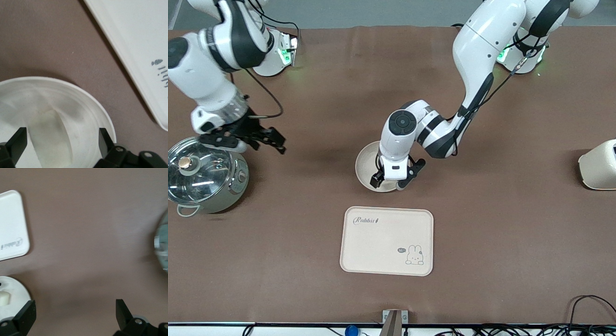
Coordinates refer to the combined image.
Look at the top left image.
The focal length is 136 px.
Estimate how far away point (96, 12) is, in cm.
14.9
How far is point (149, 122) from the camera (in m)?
0.20
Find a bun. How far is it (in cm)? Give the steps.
Position in the image: (50, 140)
Edge pixels: (34, 147), (67, 134)
Apparent size = sqrt((67 - 34)^2 + (147 - 134)^2) = 35 px
Actual size: about 4.3 cm
Depth = focal length * actual size / apparent size = 136 * 4.3 / 35 = 16.7 cm
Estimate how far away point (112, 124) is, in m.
0.18
